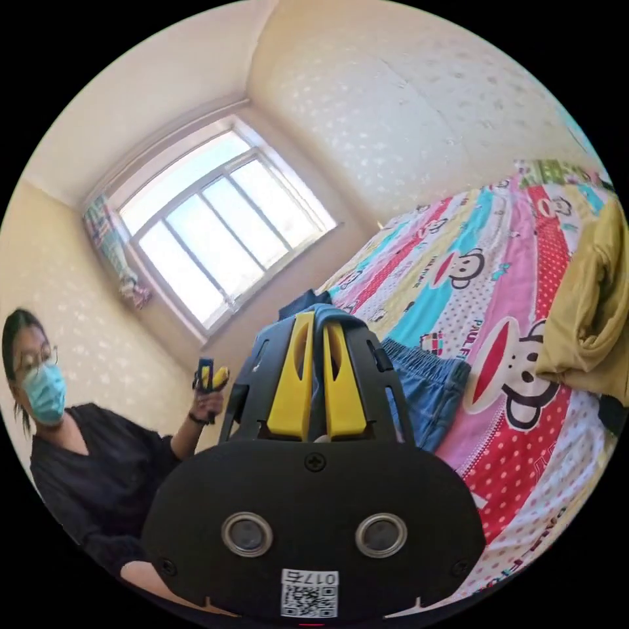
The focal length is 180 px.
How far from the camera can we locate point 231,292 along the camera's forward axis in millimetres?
1779

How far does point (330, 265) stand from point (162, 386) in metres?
1.91

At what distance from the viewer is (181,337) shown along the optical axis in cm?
150.5

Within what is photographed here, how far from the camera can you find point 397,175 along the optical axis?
118.7cm

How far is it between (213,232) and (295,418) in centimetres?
214.4

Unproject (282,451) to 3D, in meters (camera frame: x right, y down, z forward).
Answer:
(-0.010, 0.039, 0.046)

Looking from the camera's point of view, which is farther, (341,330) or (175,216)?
(175,216)

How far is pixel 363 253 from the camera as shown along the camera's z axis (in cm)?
135.9

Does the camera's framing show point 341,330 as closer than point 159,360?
Yes

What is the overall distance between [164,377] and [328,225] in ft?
7.34

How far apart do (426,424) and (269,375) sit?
29.6 cm

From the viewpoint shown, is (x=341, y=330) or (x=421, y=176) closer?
(x=341, y=330)

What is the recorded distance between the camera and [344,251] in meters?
1.91

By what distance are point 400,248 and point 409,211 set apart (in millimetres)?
834

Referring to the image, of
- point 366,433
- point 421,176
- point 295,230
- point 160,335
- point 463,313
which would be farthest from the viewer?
point 295,230

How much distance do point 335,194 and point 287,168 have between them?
0.64m

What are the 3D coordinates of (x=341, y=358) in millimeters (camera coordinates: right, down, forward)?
(13, 18, 87)

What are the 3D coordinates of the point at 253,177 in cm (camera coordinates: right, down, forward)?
(-72.8, -170.8, 171.8)

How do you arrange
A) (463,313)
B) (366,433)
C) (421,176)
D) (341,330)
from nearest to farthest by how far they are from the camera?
1. (366,433)
2. (341,330)
3. (463,313)
4. (421,176)

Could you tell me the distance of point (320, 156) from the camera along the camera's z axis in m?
1.54

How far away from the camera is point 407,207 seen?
53.74 inches

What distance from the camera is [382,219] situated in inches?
67.31

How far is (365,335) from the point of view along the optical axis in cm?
9.8
